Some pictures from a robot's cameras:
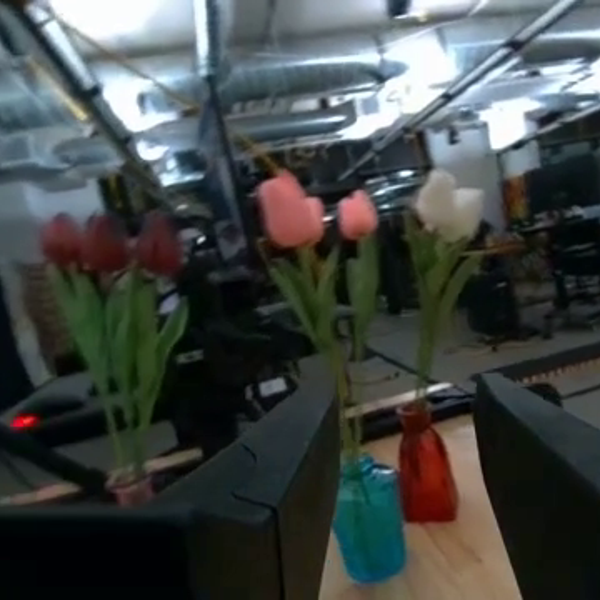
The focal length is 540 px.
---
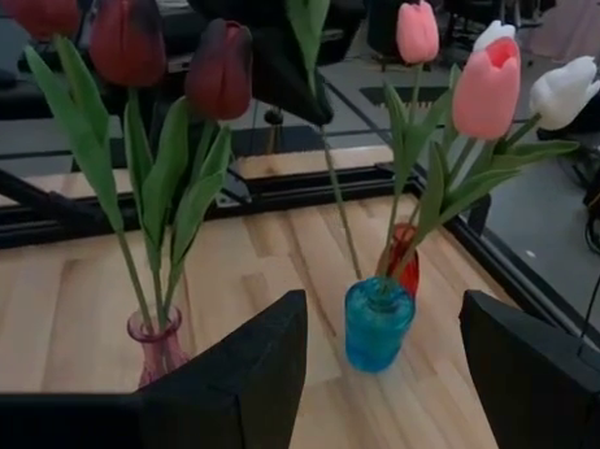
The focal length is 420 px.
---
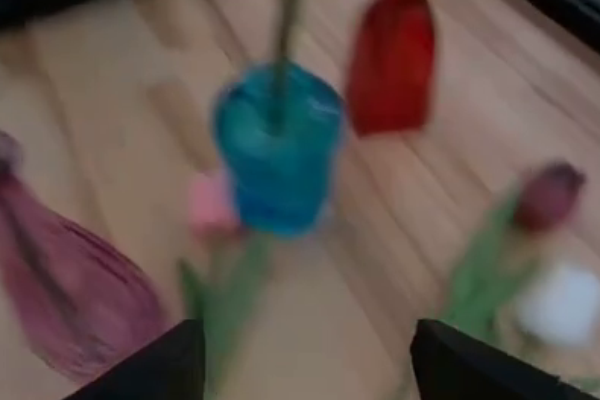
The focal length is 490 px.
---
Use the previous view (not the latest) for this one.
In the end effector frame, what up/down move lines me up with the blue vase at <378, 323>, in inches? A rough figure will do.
6 down
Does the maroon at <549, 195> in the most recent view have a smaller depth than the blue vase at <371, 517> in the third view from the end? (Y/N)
Y
